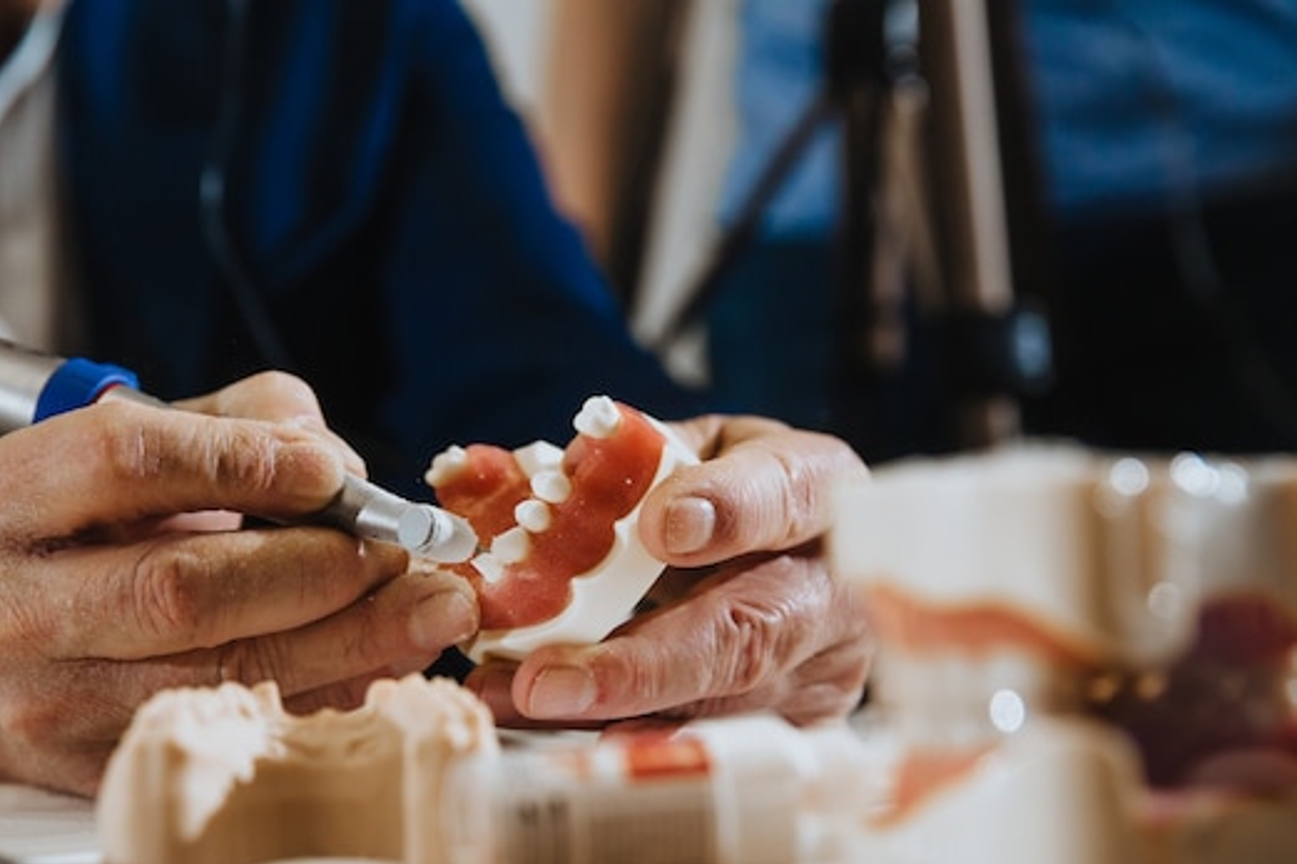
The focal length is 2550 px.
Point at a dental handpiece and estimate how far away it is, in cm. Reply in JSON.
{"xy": [41, 392], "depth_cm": 52.3}
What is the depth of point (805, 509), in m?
0.54
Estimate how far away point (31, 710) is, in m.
0.54
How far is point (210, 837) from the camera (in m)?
0.43
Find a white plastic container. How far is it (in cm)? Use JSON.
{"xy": [643, 810], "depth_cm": 39.6}
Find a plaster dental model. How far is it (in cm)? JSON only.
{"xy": [287, 780], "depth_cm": 44.1}
